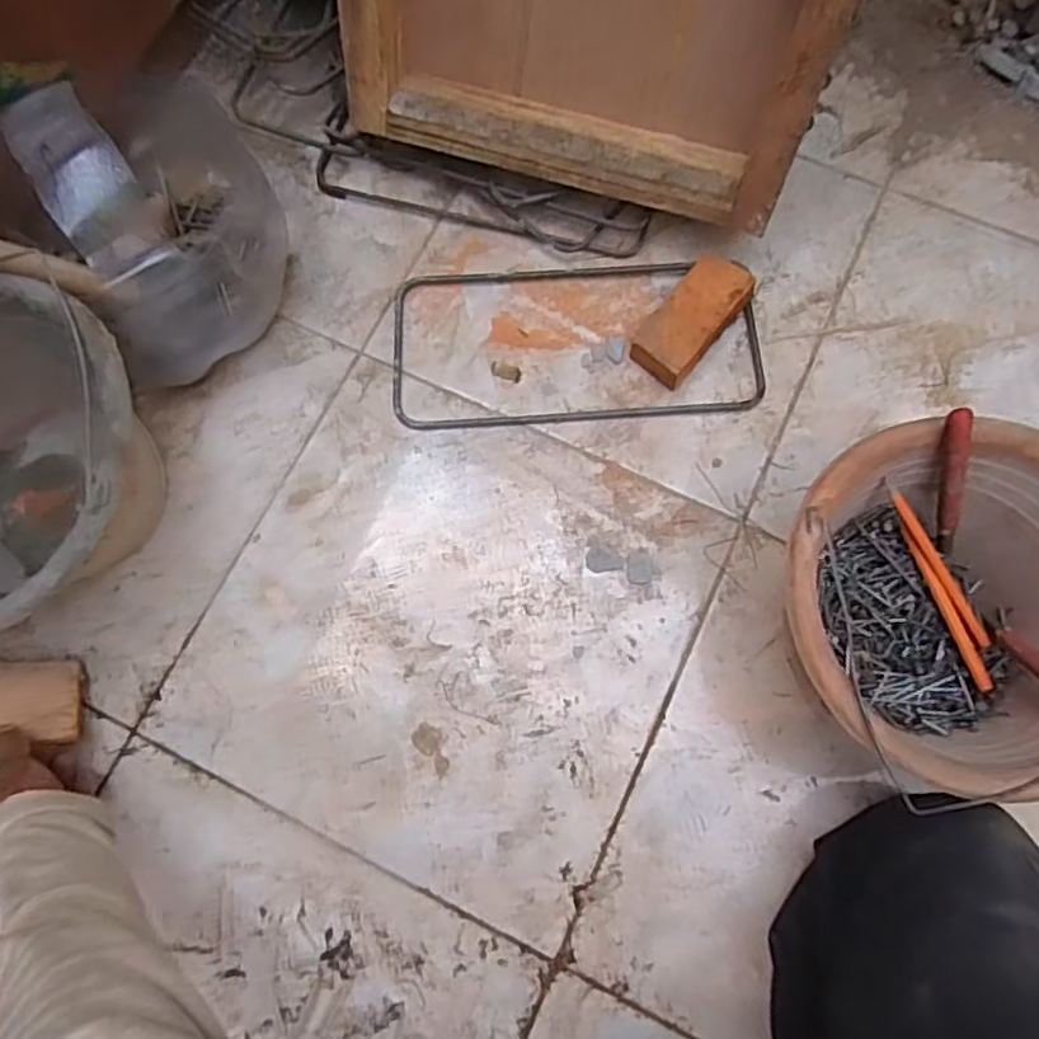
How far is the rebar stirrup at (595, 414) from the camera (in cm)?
74.4
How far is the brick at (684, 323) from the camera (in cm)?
72.0
